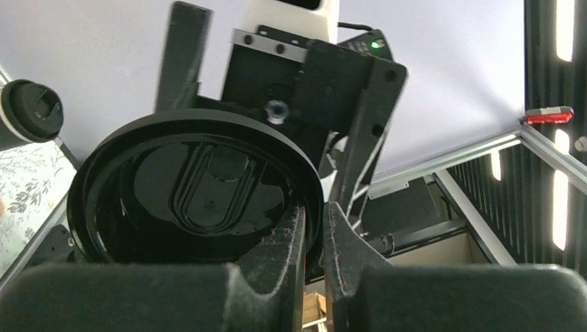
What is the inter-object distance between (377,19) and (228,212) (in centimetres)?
67.6

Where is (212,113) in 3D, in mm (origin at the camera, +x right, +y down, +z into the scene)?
(-25, -16, 122)

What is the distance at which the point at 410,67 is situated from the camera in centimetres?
78.8

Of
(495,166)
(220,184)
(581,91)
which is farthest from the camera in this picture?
(495,166)

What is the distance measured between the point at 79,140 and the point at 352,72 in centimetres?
77.5

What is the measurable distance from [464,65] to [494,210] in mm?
3987

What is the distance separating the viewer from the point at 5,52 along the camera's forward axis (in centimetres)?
70.5

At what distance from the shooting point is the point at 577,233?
3105mm

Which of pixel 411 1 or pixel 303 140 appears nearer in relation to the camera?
pixel 303 140

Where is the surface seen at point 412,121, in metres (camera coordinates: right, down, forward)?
(0.269, -0.100, 0.856)

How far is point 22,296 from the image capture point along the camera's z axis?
0.04 meters

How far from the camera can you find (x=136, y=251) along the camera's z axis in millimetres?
154

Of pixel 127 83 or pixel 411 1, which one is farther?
pixel 127 83

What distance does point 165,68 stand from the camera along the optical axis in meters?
0.21

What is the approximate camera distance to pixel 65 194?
0.73 metres

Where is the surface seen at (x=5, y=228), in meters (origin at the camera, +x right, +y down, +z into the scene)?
(-0.411, 0.089, 0.587)

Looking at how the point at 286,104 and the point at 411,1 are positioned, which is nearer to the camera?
the point at 286,104

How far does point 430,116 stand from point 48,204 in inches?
29.88

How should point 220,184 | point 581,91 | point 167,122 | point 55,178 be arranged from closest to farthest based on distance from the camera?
point 167,122 < point 220,184 < point 55,178 < point 581,91

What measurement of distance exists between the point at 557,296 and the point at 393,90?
196mm

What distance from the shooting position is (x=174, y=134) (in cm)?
12.1

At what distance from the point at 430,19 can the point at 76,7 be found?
65.4 cm

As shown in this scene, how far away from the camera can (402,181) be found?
0.91m
